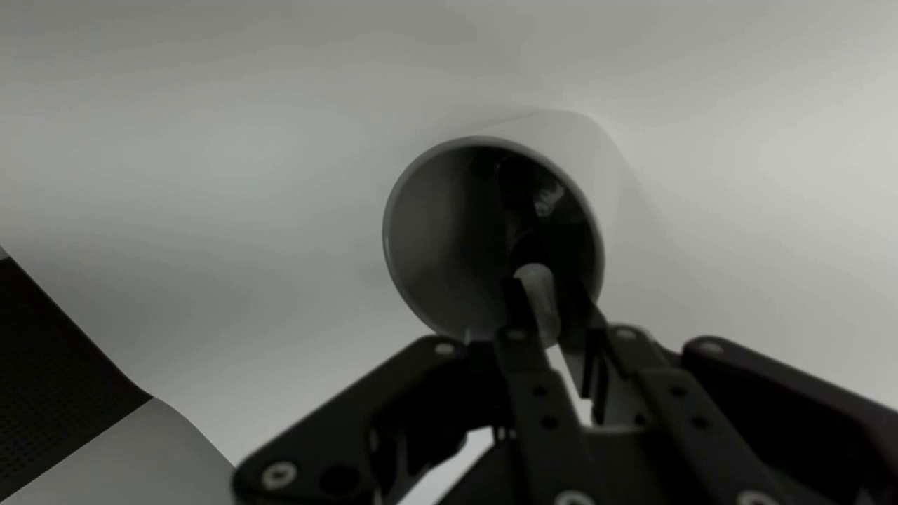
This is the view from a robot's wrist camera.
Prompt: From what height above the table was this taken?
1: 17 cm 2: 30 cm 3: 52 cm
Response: 2: 30 cm

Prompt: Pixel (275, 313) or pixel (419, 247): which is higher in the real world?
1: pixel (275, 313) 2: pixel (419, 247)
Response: 2: pixel (419, 247)

